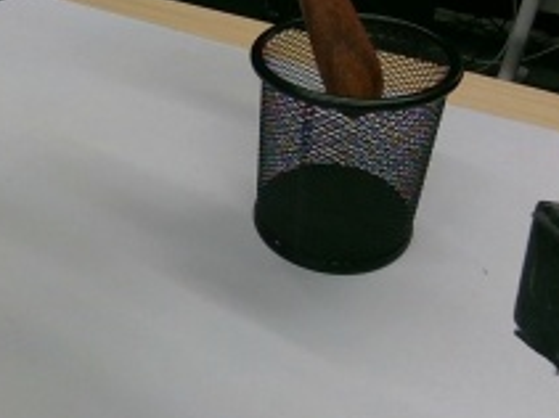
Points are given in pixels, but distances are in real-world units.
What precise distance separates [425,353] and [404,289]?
0.035 meters

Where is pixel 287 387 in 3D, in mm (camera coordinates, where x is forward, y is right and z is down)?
(241, 2, 72)

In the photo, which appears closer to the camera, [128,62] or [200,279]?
[200,279]

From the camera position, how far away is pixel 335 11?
0.827 feet

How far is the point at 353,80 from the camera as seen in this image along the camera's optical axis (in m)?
0.258

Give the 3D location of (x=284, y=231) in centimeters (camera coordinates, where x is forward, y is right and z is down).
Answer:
(28.7, 0.1, 1.1)

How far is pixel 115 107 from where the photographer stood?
398mm

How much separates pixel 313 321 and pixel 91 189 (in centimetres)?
15.2

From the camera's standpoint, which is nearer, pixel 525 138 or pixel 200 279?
pixel 200 279

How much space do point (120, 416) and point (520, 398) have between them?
15.7 centimetres

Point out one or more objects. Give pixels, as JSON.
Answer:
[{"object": "black mesh cup", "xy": [351, 149]}]

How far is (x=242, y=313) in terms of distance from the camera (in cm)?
26.7

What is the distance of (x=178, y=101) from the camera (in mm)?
406

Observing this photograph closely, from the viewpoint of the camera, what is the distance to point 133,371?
239mm

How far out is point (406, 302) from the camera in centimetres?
28.0

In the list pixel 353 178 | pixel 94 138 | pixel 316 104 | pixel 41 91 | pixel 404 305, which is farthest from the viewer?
pixel 41 91

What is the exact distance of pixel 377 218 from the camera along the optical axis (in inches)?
10.82

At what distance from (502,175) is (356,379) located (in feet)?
0.563
